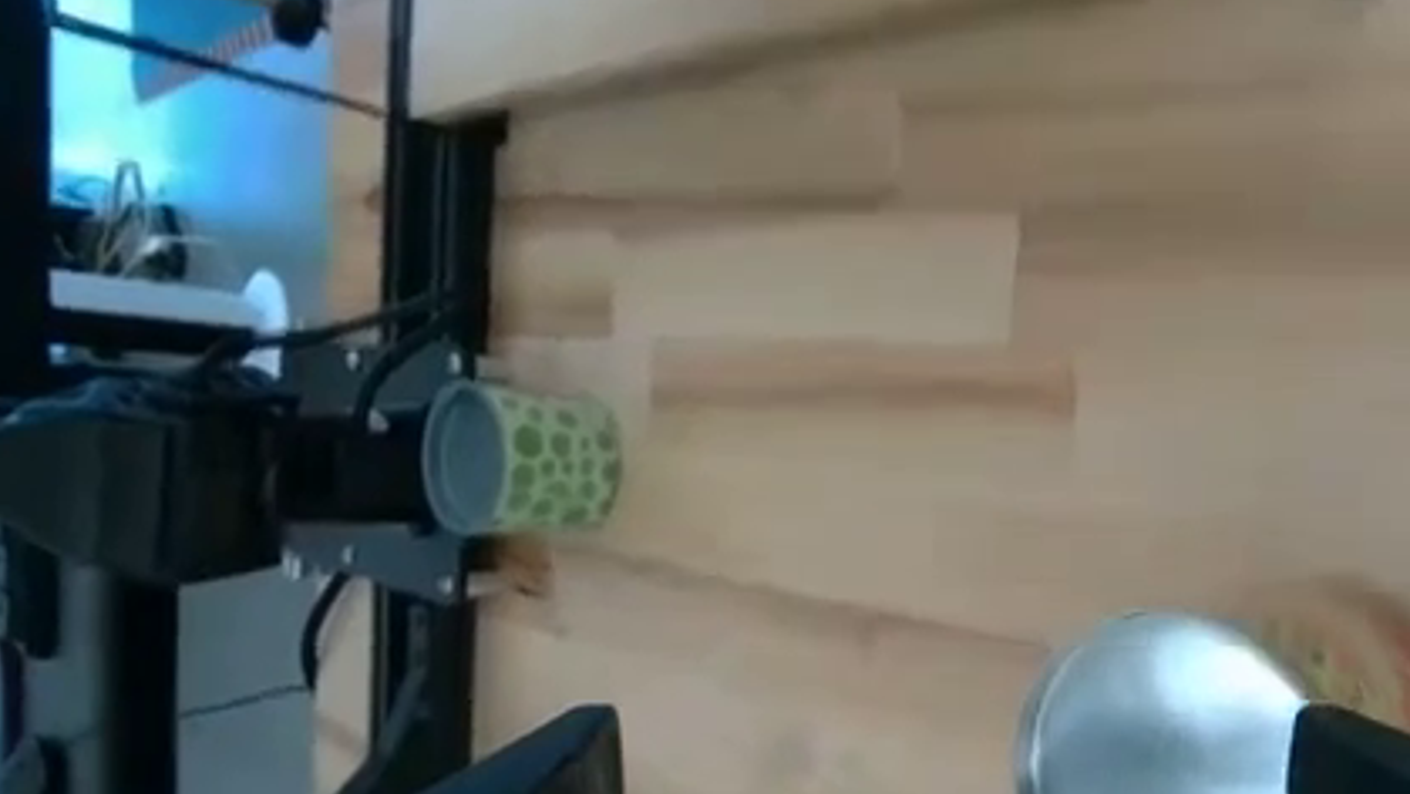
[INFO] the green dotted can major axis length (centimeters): 8.2
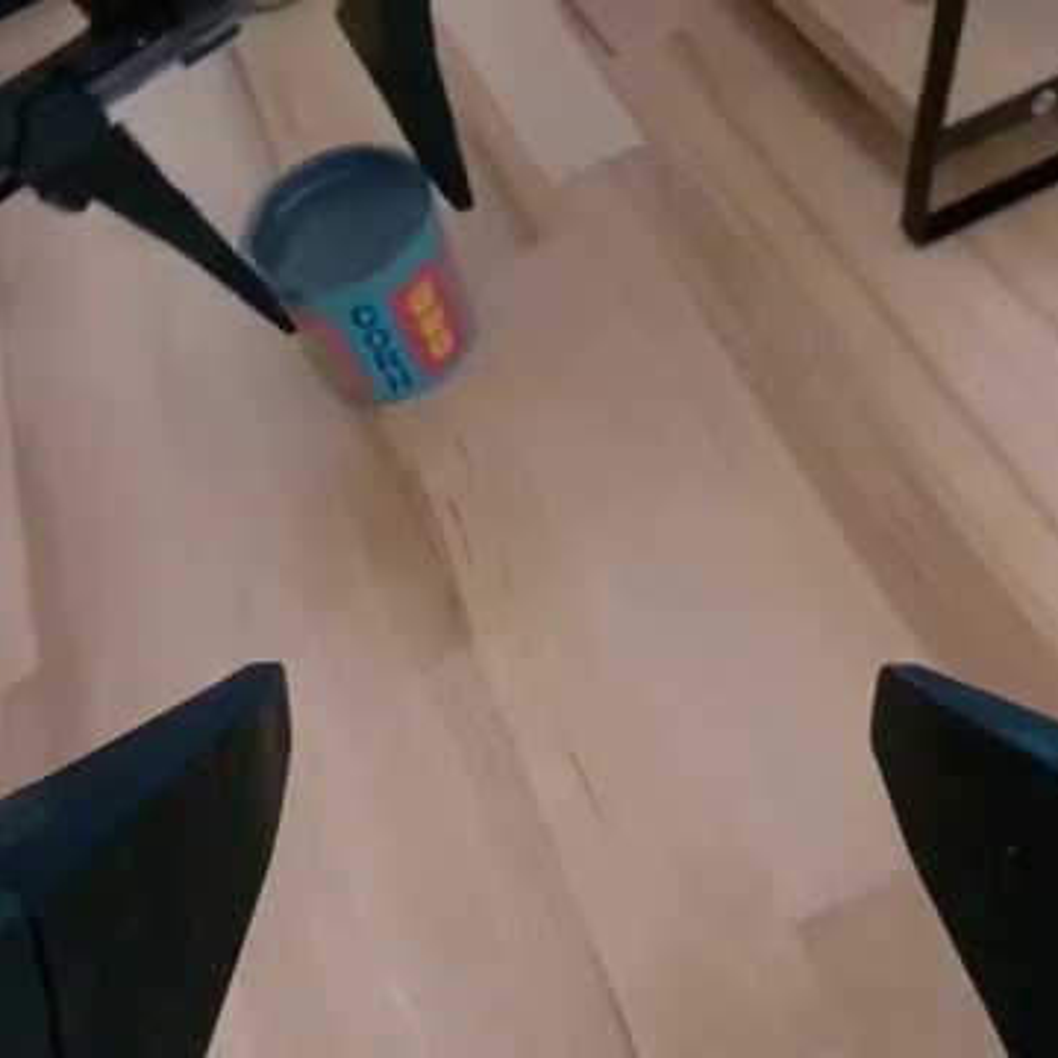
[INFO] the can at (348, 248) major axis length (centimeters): 8.2
